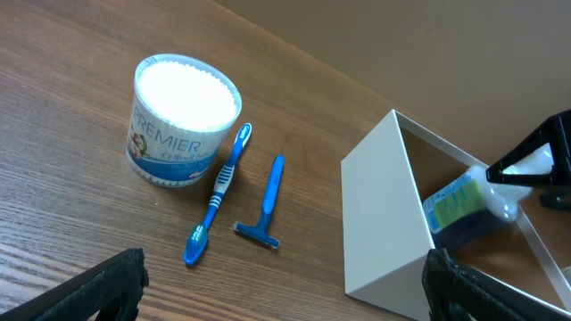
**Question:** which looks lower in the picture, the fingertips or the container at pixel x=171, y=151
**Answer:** In the picture, the fingertips appear lower than the container at pixel x=171, y=151.

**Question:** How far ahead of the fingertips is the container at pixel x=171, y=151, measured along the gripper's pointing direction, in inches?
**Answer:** Close to 5.0 inches.

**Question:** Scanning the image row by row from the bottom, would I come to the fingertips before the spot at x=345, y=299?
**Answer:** No.

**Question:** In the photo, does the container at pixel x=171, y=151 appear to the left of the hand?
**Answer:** Yes

